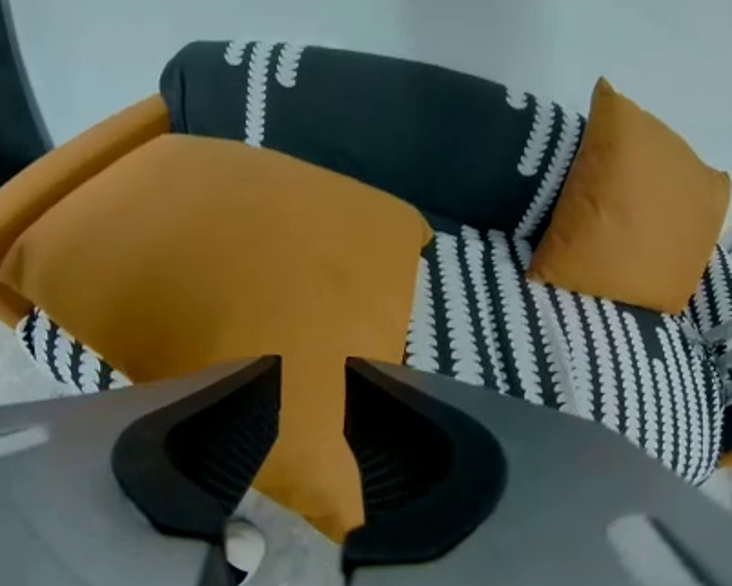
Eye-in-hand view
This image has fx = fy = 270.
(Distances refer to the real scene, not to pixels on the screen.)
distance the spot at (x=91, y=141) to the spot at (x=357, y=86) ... 527 millimetres.
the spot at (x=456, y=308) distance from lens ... 483 millimetres.
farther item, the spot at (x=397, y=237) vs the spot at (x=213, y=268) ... The spot at (x=397, y=237).
